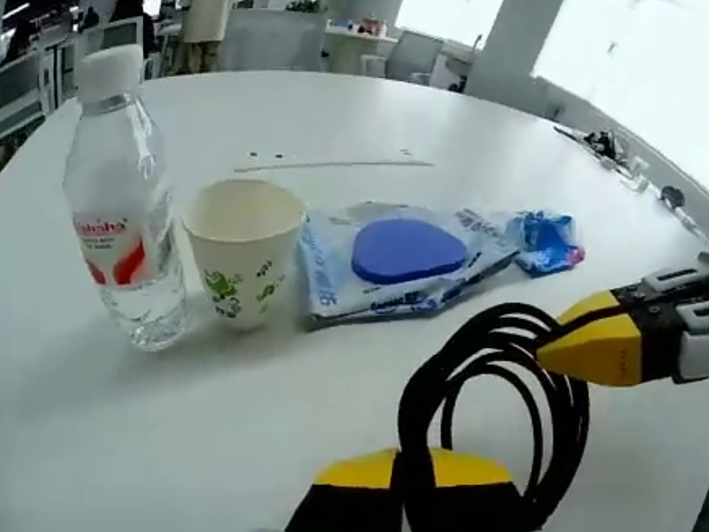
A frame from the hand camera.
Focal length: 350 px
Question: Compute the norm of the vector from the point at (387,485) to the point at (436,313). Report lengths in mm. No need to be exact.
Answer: 205 mm

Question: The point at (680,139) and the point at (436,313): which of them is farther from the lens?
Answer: the point at (680,139)

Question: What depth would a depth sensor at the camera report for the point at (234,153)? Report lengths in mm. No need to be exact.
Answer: 414 mm

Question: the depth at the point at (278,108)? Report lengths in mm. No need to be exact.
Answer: 574 mm

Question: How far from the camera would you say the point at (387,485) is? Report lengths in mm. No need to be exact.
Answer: 75 mm

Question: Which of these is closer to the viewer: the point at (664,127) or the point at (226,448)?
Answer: the point at (226,448)

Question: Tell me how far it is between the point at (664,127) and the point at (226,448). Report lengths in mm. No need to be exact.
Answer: 2590 mm

